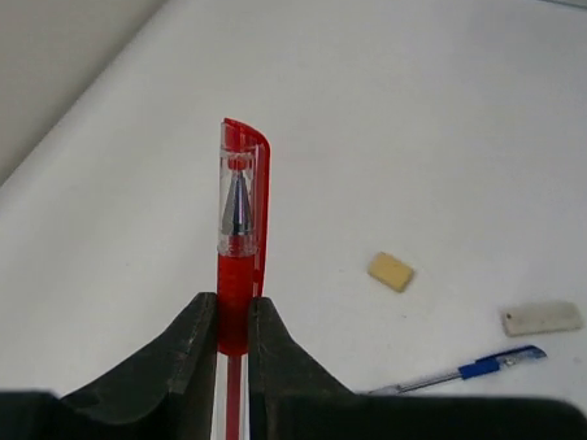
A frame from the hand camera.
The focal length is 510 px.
What distance is point 70,27 from the camera at?
~0.605 m.

dist point 44,56 to point 122,38?
~0.127 m.

By how much does the camera's distance to point 122,38 exceed its distance to point 172,212?
~0.156 m.

camera to point 66,414 distance pls
~0.037 m.

Hey, which is nearer the camera, point 101,345 or point 44,56?
Point 101,345.

What's the depth to point 1,207?
~0.569 m.

